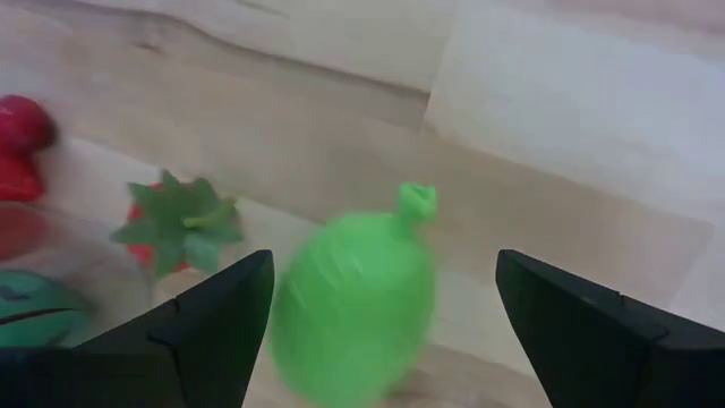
Is the right half of the image free of the strawberry at pixel 26,122?
yes
Suppose the strawberry at pixel 26,122 and a cup placed at the exact middle of the image trade positions. Which way does the strawberry at pixel 26,122 travel, left or right?
right
In a NumPy image array indexed as img[row, col] with row 0 at the top, is the row index of the green fruit at pixel 43,311 larger than that of the strawberry at pixel 26,122?
yes
